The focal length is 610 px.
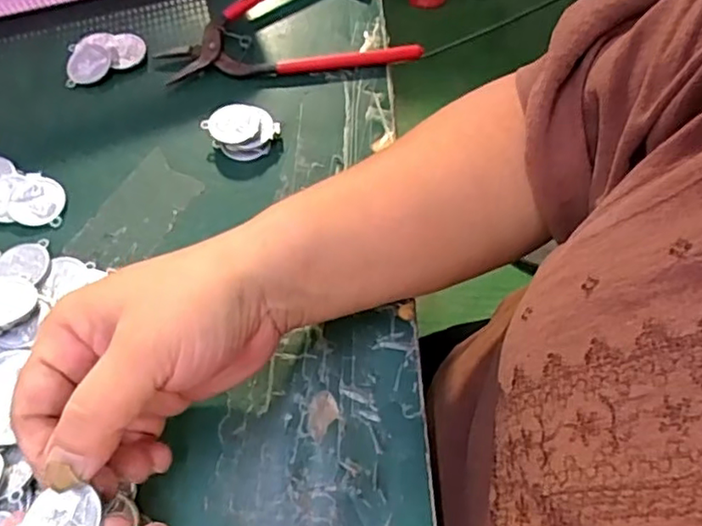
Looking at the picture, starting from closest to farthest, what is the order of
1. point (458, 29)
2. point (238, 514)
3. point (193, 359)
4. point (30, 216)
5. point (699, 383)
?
point (699, 383), point (193, 359), point (238, 514), point (30, 216), point (458, 29)

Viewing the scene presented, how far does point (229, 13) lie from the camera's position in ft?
1.373

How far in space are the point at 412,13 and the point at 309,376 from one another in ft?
4.867

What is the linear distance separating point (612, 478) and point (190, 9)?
39.0 cm

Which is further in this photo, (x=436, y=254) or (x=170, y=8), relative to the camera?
(x=170, y=8)

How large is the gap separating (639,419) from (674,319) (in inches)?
1.33

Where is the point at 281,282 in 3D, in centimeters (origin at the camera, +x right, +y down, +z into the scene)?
(-2.8, 0.8, 24.9)

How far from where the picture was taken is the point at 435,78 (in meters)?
1.452

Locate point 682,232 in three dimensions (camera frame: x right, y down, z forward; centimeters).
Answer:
(11.0, -1.0, 19.9)

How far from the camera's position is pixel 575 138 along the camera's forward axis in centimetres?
29.1

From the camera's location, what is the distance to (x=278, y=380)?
0.301 m

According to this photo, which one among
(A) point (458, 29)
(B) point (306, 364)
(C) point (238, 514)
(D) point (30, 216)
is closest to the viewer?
(C) point (238, 514)

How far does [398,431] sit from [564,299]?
0.105 metres

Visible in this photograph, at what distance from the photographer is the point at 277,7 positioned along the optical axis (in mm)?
438

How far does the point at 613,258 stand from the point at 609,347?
0.033 meters

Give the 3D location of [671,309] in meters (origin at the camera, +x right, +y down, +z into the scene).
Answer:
(0.103, 0.015, 0.195)

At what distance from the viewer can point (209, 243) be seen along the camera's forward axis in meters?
0.247

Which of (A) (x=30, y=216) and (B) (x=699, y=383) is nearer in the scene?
(B) (x=699, y=383)

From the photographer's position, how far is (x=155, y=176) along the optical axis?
1.186ft

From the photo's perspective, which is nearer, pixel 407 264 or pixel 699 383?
pixel 699 383

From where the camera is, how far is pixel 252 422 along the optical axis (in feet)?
0.954

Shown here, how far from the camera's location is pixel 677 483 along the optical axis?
0.575ft

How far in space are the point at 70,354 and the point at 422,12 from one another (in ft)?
5.138
